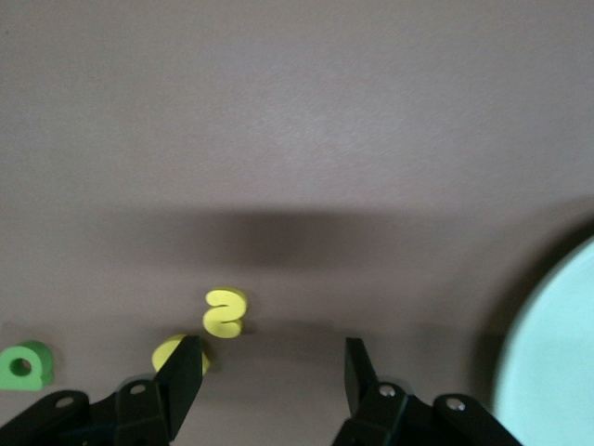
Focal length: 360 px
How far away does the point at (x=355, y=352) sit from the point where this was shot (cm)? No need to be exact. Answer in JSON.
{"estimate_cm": 14}
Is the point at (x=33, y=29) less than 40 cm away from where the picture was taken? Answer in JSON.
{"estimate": true}
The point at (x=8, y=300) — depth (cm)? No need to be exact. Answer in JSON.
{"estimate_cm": 19}
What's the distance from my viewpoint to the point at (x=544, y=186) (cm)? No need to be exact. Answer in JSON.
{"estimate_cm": 17}
